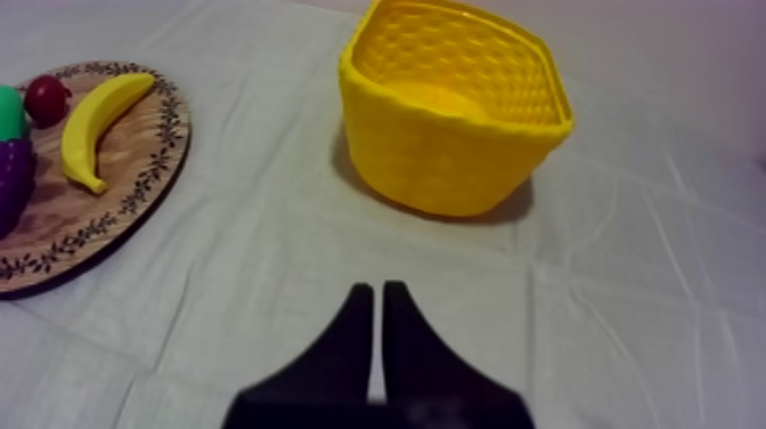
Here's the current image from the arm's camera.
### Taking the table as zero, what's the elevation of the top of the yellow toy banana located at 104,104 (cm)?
3.6 cm

